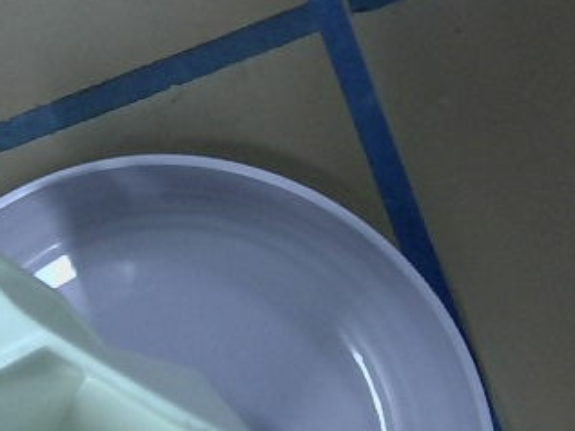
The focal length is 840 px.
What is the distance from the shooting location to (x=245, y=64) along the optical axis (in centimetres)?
27.3

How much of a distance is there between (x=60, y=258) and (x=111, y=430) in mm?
74

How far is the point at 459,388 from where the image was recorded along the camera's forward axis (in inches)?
9.99

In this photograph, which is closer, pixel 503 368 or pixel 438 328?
pixel 438 328

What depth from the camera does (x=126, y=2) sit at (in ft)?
0.89

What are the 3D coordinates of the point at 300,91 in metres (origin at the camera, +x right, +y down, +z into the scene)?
(0.004, -0.040, 0.273)

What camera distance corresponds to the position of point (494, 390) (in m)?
0.27

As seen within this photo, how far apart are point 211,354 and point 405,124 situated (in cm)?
9.6

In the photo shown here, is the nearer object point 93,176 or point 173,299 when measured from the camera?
point 93,176

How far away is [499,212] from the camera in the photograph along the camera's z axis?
0.27 metres

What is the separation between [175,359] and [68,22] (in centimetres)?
11.6

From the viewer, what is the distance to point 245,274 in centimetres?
26.6

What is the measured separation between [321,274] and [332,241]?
12mm

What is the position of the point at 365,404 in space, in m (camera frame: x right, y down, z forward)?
(0.024, 0.060, 0.266)

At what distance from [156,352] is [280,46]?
0.11 meters

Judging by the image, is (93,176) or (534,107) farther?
(534,107)

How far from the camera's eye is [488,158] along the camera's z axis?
273 millimetres

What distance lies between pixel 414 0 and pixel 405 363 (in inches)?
4.51

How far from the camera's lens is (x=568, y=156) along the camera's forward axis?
0.27m

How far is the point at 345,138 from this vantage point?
0.27 metres

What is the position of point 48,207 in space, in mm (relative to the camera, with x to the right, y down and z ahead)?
(-73, -3, 251)
